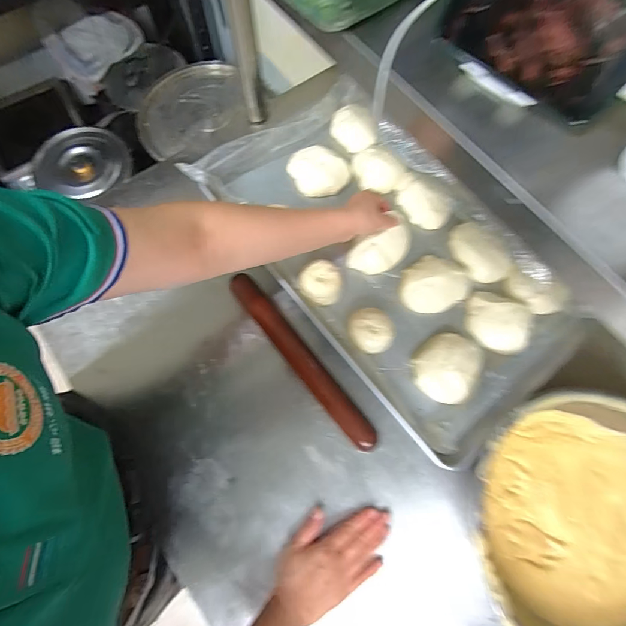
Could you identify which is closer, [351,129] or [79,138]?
[351,129]

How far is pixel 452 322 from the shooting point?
0.543 m

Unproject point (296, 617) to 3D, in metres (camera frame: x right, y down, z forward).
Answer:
(-0.020, 0.359, 0.414)

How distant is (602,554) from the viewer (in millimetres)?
455

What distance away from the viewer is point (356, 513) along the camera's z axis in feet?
1.560

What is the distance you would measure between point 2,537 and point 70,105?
1966mm

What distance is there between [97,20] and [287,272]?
5.583 ft

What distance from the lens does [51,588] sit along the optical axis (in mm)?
202

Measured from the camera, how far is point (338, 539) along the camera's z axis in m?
0.454

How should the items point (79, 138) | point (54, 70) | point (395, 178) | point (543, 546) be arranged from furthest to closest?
point (54, 70)
point (79, 138)
point (395, 178)
point (543, 546)

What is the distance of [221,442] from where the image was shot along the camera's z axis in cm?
49.8

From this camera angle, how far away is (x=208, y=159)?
0.560 m

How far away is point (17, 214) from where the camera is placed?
211 millimetres

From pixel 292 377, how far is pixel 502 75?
0.441m

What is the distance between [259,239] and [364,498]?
1.258 ft

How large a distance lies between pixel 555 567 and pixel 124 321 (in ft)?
2.322

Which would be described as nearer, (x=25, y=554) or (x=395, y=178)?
(x=25, y=554)

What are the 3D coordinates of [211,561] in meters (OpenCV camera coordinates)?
(-0.135, 0.329, 0.463)

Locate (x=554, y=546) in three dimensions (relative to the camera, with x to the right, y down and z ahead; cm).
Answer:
(32.3, 31.1, 45.9)

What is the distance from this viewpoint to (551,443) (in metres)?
0.486

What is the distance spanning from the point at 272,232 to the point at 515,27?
0.928 ft

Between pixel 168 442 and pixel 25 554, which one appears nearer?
pixel 25 554

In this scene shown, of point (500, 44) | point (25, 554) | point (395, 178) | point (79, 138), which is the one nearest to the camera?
point (25, 554)
